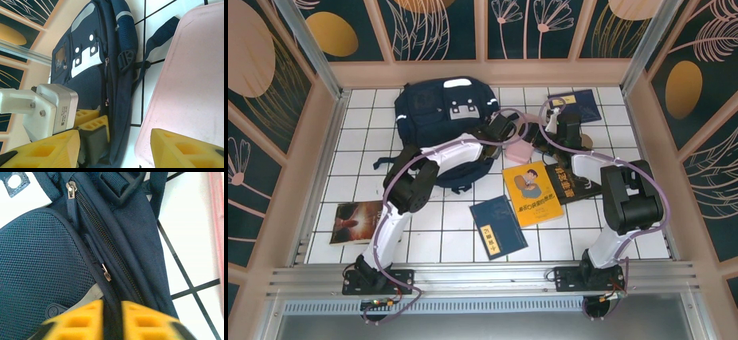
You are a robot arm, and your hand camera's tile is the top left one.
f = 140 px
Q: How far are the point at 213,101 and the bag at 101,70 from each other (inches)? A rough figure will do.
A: about 7 in
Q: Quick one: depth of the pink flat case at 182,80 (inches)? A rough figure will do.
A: about 6 in
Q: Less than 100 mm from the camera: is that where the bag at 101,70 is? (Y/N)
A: N
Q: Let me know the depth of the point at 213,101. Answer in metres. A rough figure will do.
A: about 0.13 m
